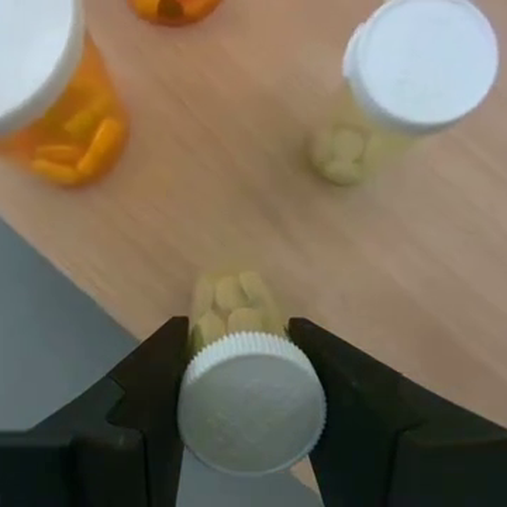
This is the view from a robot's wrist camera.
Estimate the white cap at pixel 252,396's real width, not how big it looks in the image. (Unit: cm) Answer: Just about 2.5 cm.
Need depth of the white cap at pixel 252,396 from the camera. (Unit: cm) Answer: About 7.3 cm.
